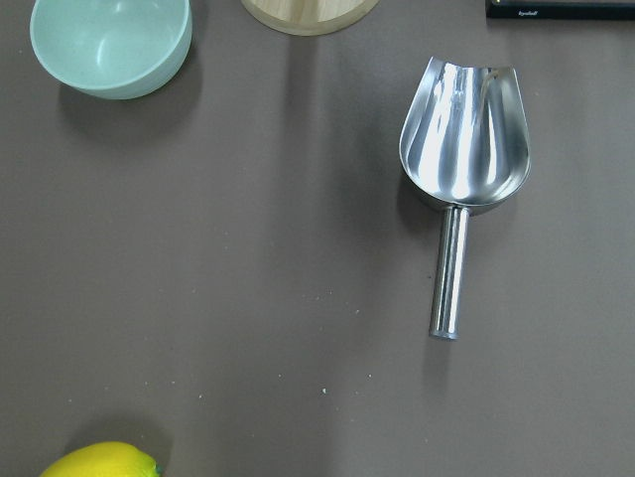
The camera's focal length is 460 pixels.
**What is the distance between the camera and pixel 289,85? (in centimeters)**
Approximately 41.1 centimeters

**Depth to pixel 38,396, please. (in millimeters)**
Approximately 371 millimeters

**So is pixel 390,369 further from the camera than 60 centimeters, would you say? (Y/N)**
N

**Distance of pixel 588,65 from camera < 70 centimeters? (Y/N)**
Y

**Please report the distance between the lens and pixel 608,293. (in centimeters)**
Approximately 35.4 centimeters

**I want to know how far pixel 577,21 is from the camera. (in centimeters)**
Approximately 40.2 centimeters

